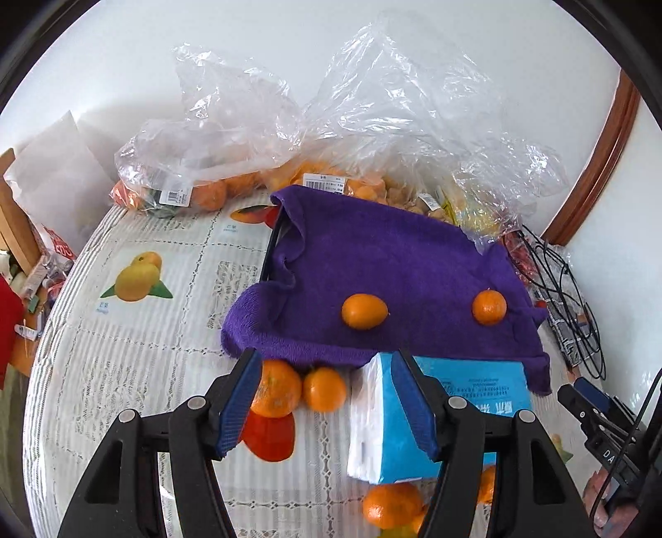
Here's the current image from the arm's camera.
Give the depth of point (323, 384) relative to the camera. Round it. 7 in.
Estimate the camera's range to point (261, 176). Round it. 12 in.
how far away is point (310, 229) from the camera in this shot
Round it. 12 in.
